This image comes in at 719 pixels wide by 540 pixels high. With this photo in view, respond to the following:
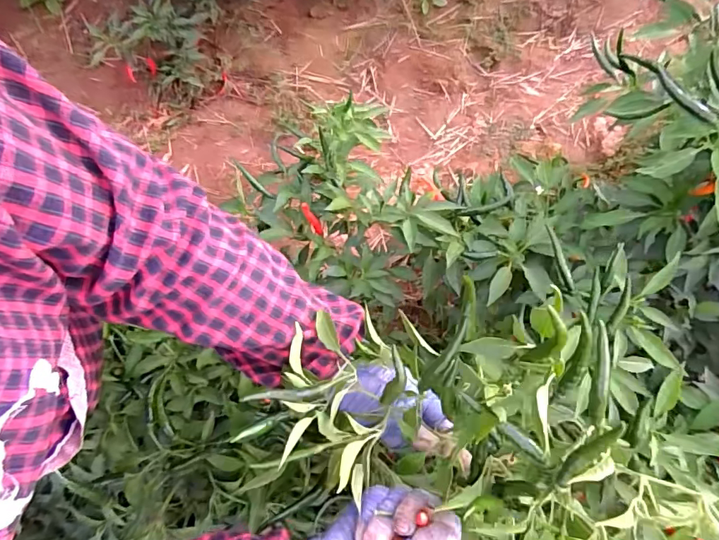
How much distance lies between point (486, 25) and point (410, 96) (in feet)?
1.03

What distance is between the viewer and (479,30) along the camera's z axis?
1.32 m

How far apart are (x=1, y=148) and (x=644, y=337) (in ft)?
1.59

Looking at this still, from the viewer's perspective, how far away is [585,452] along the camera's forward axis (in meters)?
0.28

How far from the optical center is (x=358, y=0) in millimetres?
1277

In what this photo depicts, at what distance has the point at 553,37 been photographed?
1.32m

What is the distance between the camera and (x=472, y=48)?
1.32 m

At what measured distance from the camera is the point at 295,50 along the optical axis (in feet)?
4.17

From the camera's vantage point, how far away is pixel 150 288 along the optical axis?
328 millimetres

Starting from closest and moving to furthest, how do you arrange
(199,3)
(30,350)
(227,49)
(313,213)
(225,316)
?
(30,350), (225,316), (313,213), (199,3), (227,49)

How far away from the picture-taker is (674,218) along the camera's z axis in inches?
20.87

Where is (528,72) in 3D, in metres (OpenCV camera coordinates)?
(0.475, -0.554, 1.300)

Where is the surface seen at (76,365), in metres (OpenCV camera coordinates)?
(-0.232, 0.078, 0.379)

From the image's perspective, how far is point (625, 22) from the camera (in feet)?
4.27

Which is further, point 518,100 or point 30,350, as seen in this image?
point 518,100

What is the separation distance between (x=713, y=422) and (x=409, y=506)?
17.14 inches

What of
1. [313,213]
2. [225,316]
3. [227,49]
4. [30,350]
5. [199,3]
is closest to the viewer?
[30,350]

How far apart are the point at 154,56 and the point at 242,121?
253 mm

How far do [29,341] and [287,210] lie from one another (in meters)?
0.42

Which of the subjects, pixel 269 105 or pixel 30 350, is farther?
pixel 269 105

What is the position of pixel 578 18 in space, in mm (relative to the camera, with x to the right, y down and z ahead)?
(623, -713, 1315)

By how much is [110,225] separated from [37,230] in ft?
0.16
